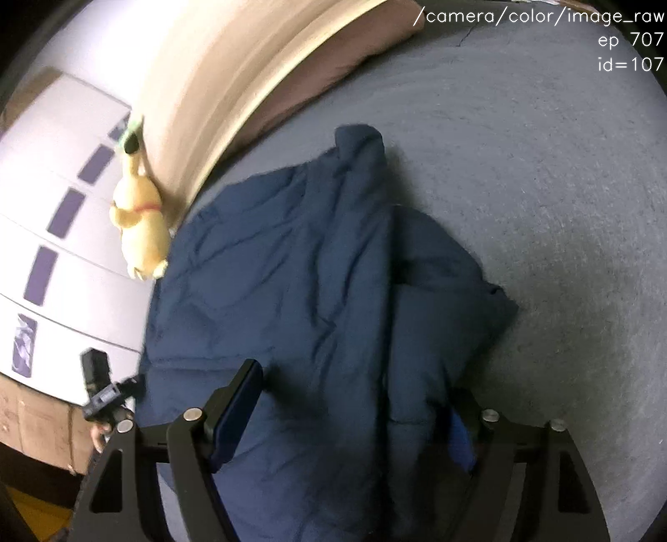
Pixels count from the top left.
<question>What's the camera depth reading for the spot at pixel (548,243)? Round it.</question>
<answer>5 in</answer>
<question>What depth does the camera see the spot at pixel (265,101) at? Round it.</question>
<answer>14 in</answer>
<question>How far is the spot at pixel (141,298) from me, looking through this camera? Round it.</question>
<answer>41 in</answer>
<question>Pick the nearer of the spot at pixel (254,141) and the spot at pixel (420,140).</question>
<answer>the spot at pixel (420,140)</answer>
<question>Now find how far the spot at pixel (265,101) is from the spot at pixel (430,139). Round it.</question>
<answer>12 in</answer>
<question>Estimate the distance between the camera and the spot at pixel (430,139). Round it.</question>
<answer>8 in</answer>
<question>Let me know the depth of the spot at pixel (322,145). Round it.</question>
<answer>12 in</answer>
